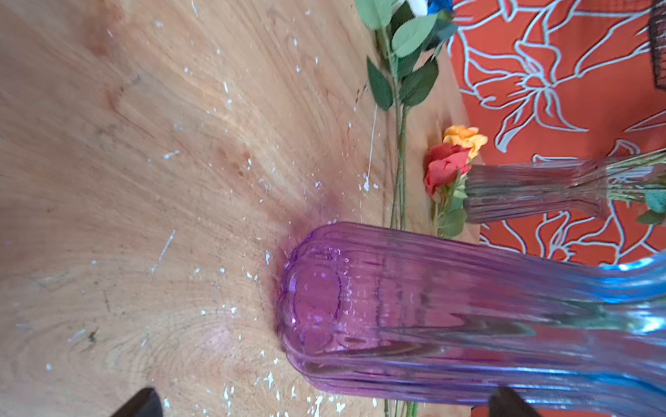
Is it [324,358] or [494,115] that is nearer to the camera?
[324,358]

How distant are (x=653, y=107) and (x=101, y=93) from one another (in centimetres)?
88.7

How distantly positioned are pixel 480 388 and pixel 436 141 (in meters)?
0.427

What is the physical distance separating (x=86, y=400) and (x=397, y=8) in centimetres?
38.3

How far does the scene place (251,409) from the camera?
0.210 m

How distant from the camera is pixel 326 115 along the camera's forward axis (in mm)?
290

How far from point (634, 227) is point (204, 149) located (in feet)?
2.966

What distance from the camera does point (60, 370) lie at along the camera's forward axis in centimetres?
12.9

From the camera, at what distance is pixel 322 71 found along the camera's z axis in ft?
0.937

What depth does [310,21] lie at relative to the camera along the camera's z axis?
27.3cm

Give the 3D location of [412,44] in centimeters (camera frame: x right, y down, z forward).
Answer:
(8.0, -15.6, 36.1)

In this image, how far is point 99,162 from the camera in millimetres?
142

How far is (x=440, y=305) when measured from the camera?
0.185 m

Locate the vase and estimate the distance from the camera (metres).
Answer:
(466, 315), 0.180 metres

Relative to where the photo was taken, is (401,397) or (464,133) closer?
(401,397)

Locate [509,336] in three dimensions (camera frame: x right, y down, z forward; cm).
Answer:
(8.3, 5.6, 17.1)

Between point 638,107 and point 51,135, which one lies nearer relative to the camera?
point 51,135

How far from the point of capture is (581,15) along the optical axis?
560 millimetres
